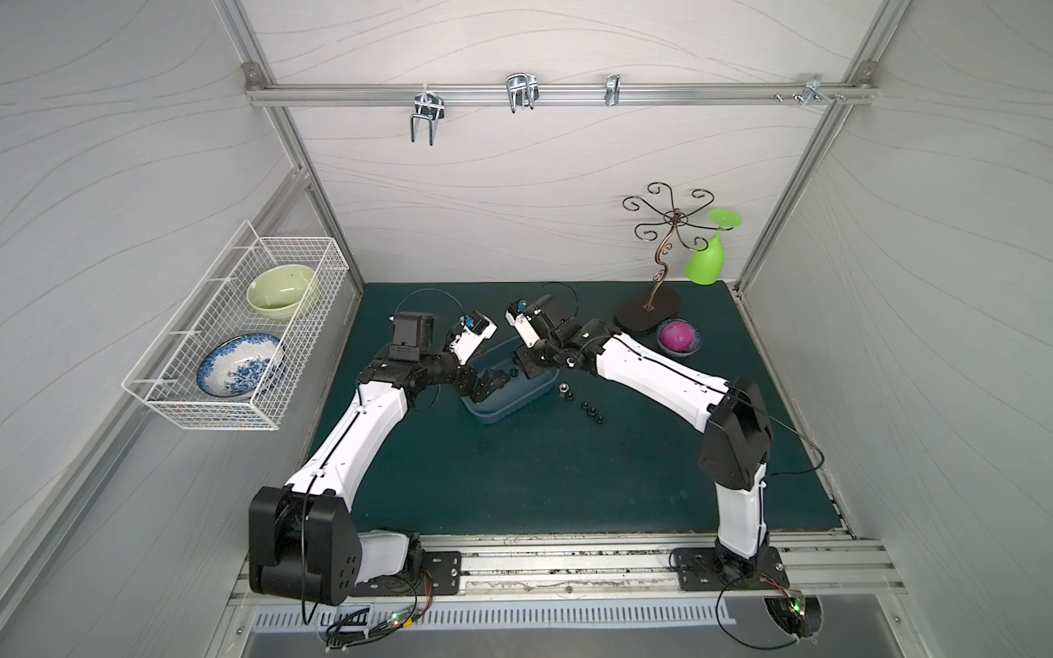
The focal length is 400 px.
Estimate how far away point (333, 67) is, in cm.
79.1
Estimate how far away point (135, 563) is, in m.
0.562
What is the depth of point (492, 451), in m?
0.910
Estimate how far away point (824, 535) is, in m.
0.827
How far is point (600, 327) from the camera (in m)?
0.640
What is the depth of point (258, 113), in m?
0.807
